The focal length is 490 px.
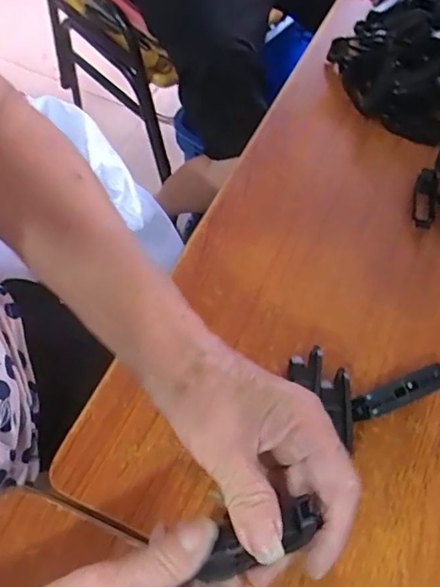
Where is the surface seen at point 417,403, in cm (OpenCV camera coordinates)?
(13.9, 7.8, 33.7)

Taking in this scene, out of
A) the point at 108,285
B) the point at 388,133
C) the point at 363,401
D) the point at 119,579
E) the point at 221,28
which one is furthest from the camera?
the point at 221,28

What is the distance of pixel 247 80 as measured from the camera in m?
0.784

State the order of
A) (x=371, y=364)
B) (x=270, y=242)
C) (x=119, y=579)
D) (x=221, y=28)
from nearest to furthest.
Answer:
(x=119, y=579)
(x=371, y=364)
(x=270, y=242)
(x=221, y=28)

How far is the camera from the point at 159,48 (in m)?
0.888

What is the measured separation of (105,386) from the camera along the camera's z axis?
0.344 m

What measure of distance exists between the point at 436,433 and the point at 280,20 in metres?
0.904

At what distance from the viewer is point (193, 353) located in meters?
0.229

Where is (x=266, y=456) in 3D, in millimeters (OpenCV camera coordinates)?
(23, 82, 240)

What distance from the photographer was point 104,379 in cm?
34.4

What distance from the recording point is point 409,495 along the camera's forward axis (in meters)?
0.308

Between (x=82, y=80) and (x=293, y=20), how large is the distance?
448 millimetres

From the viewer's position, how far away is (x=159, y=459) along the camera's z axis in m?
0.320

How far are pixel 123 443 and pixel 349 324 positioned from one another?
0.188 metres

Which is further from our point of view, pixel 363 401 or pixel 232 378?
pixel 363 401

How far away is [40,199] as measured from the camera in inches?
11.76

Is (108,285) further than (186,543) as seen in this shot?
Yes

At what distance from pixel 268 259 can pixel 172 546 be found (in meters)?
0.246

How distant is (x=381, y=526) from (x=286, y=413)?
0.462 feet

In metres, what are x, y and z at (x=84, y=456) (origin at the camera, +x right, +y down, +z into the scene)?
(-0.090, 0.109, 0.322)

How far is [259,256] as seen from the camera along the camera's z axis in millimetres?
406

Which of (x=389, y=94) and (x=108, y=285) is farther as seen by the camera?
(x=389, y=94)

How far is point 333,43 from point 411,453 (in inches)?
15.23
